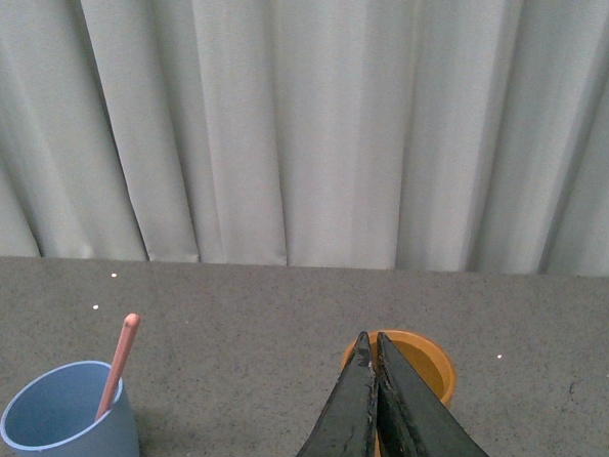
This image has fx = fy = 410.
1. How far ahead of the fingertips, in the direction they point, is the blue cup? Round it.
9 centimeters
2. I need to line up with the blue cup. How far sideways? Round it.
Left: 18 centimeters
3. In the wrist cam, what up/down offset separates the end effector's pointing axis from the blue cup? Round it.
Down: 19 centimeters
